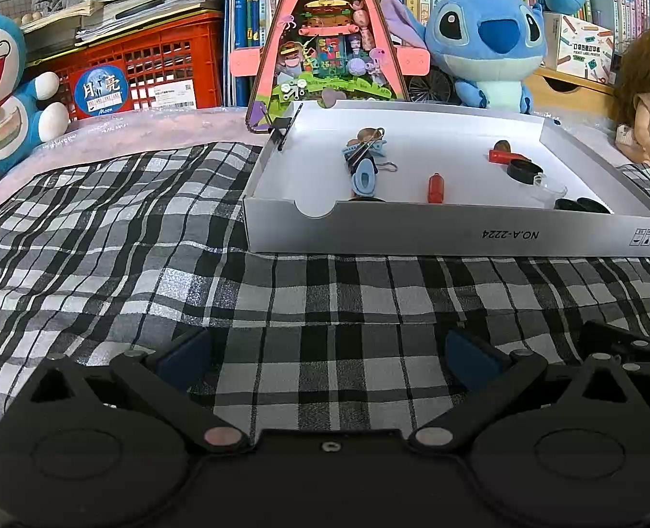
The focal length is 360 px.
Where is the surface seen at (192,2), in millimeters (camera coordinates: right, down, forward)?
(-164, -314, 329)

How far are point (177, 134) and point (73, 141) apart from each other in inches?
6.57

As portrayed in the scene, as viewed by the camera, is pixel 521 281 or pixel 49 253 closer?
pixel 521 281

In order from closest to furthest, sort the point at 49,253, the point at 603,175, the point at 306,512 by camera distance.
1. the point at 306,512
2. the point at 49,253
3. the point at 603,175

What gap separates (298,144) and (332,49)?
127 mm

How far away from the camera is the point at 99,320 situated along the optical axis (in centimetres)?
15.3

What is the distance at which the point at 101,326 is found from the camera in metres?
0.149

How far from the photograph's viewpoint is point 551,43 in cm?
39.2

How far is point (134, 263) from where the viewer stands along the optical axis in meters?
0.190

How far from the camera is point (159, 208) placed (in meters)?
0.223

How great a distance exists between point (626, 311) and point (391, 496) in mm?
199

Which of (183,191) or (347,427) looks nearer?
(347,427)

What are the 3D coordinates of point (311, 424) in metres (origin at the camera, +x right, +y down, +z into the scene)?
(-0.005, 0.061, 0.126)

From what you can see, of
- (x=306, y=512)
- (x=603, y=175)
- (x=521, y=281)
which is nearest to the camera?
(x=306, y=512)

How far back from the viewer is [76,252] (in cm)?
20.4

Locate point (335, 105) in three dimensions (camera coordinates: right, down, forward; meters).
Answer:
(0.011, -0.168, 0.356)

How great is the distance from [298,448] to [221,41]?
49.8 centimetres

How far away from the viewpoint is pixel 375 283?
7.17 inches

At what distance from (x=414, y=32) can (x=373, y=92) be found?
4.06 inches

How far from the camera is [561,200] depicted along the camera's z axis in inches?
9.03

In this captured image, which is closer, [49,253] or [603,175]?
[49,253]

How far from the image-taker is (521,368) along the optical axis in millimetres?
81

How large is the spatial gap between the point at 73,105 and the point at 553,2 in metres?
0.763
